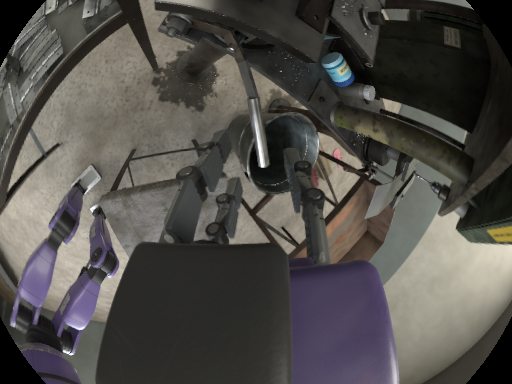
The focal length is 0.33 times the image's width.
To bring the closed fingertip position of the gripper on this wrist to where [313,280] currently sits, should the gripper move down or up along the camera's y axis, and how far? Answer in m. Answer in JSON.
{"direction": "down", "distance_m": 0.041}

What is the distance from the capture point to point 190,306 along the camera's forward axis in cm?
1.9

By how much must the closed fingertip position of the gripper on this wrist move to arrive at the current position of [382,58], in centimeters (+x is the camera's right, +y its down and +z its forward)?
(25.8, -25.7, 5.4)

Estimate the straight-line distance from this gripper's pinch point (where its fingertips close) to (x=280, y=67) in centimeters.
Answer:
22.7

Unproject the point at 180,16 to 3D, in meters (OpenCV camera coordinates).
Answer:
(-0.076, -0.176, 0.094)

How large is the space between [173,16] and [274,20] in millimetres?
128

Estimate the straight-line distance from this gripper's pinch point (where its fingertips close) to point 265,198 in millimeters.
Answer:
726

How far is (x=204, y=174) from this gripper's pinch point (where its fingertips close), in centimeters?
6.2

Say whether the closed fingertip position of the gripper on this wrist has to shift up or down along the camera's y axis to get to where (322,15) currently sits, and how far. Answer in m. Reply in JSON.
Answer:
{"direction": "up", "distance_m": 0.107}

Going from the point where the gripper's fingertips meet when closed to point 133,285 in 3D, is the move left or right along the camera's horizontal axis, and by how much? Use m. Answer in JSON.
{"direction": "left", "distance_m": 0.024}

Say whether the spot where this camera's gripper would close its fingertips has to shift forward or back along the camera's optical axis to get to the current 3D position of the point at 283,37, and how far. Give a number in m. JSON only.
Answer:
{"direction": "back", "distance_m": 0.080}

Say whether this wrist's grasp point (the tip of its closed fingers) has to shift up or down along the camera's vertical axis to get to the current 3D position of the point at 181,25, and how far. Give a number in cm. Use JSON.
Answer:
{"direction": "up", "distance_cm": 15.6}

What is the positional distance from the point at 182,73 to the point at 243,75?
67.7 cm

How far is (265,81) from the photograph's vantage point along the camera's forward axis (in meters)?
0.82

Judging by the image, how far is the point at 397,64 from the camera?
0.625ft

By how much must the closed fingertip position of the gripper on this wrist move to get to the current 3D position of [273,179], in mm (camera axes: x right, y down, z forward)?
(80, -41, 658)

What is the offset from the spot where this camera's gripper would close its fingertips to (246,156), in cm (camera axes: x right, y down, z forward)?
(-3.7, -10.7, 44.6)

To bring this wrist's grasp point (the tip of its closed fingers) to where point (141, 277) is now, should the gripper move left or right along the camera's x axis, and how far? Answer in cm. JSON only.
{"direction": "left", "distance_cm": 2.3}

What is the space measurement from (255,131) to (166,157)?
29.52 inches

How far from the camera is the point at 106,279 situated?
922mm
